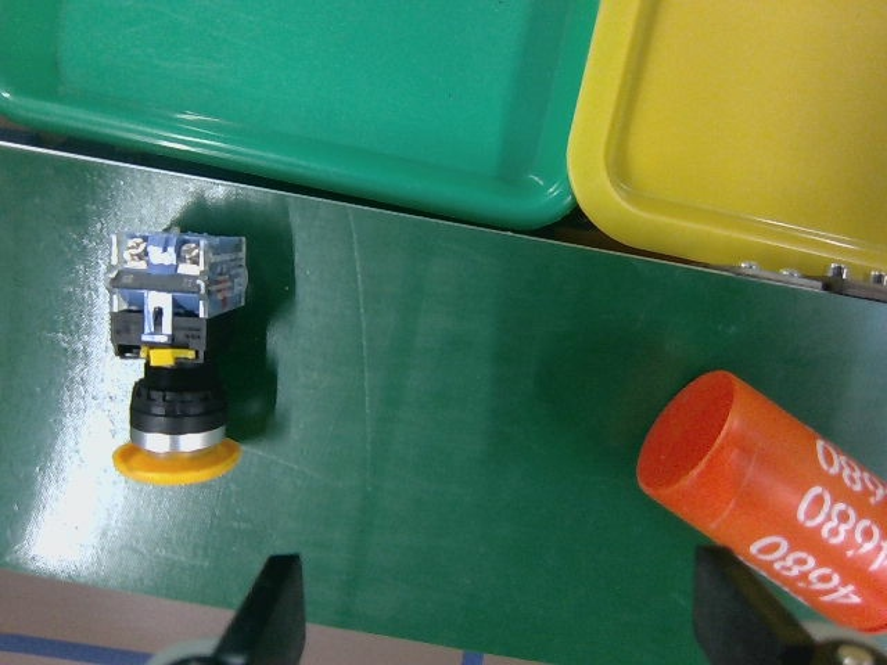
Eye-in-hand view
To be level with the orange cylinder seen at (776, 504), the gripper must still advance 1 inch.
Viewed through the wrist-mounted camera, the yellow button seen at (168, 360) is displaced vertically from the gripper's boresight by 2 inches up.
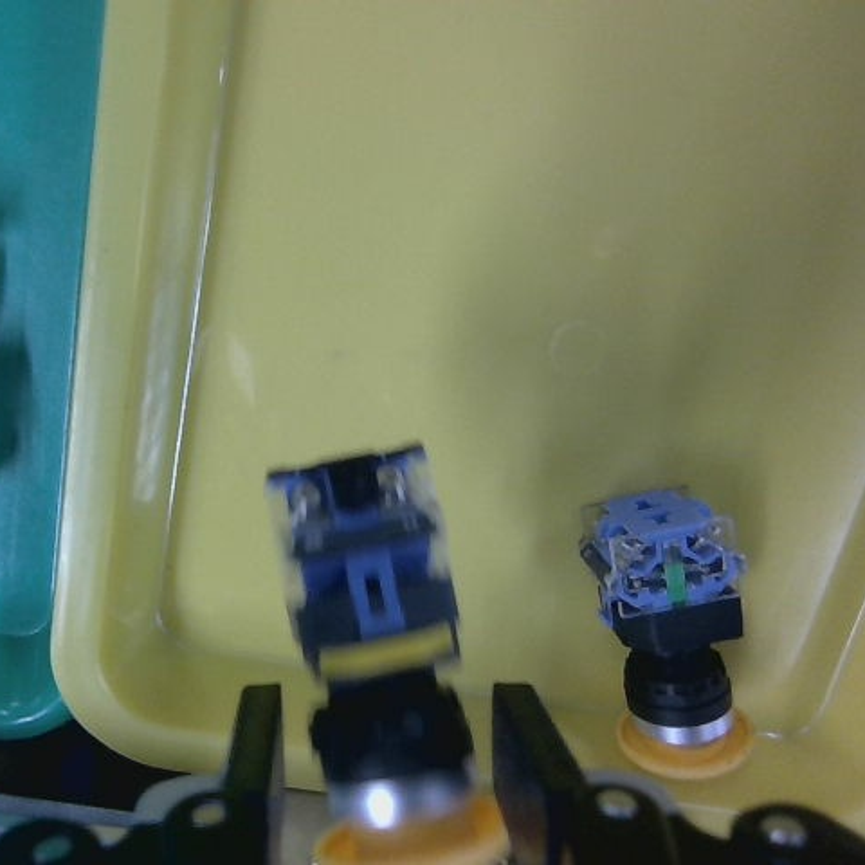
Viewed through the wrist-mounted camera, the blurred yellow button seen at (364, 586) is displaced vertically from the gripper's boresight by 1 inch up.
